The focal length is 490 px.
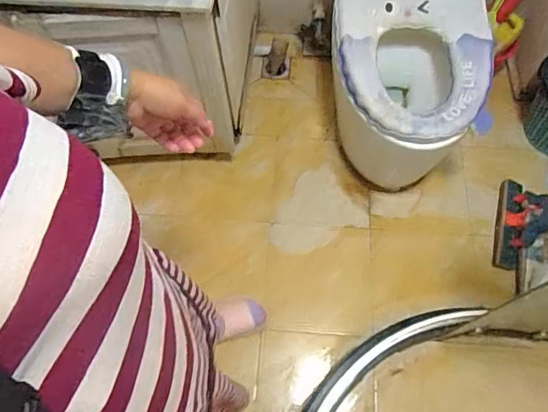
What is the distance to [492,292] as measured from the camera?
1.369 metres

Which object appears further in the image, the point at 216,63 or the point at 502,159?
the point at 502,159

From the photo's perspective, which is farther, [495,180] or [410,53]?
[495,180]

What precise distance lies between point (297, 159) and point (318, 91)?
24.9 centimetres

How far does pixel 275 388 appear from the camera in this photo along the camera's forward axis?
1333mm

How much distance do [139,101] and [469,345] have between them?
45.54 inches

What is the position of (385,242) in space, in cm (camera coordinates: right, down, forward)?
(33.6, 9.8, 147.3)

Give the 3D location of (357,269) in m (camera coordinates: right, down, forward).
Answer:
(0.244, 0.173, 1.442)

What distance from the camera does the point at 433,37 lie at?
1.299 metres

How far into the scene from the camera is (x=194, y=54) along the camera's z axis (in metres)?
1.083

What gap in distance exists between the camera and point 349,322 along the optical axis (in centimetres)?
137.1

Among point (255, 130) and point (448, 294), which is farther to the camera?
point (255, 130)

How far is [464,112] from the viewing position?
110.4cm

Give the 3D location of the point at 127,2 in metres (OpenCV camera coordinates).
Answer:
(-0.286, -0.401, 0.911)

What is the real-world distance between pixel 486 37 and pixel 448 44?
0.305ft

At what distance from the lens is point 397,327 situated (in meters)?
1.316

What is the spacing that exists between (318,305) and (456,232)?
18.15 inches

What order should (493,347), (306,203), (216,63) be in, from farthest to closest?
1. (306,203)
2. (493,347)
3. (216,63)

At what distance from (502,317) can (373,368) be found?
0.353 meters

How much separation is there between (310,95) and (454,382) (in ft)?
3.063

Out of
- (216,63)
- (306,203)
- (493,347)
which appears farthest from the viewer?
(306,203)

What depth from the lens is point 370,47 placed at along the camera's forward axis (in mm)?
1167

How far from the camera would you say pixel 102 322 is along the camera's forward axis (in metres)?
0.320
